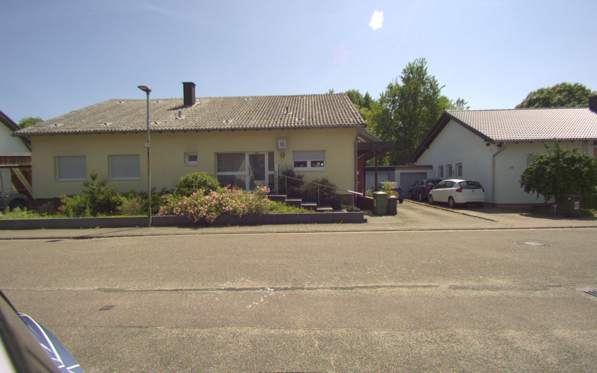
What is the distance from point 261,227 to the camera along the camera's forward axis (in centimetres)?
1052

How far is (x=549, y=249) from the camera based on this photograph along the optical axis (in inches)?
260

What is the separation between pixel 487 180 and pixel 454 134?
16.8ft

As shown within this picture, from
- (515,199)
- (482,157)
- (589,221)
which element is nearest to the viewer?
(589,221)

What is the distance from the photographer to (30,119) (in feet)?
204

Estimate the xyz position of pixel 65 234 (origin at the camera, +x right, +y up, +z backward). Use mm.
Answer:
(-6989, -1461, -9510)

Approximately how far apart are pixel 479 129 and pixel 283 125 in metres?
11.6

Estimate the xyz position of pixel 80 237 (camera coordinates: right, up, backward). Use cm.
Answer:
(-637, -152, -925)

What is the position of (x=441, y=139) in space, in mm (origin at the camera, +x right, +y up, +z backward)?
(11472, 3451, -24092)

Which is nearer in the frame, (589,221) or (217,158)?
(589,221)

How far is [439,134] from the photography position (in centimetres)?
2450

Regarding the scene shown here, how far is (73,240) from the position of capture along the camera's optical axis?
849cm

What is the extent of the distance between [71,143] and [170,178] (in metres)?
5.31

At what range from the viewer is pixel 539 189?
13999 mm

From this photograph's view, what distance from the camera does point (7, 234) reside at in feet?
31.7

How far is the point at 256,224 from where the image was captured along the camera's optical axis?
11.1 metres

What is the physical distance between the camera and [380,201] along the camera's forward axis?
14.3 m

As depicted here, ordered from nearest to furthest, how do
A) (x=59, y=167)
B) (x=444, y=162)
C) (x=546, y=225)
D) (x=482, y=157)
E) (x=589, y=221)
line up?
(x=546, y=225) < (x=589, y=221) < (x=59, y=167) < (x=482, y=157) < (x=444, y=162)

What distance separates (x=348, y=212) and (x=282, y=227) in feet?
8.95

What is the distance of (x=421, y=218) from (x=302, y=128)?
6595 mm

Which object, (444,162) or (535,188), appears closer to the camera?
(535,188)

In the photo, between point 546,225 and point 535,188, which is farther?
point 535,188

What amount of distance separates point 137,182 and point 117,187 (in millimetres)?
1052
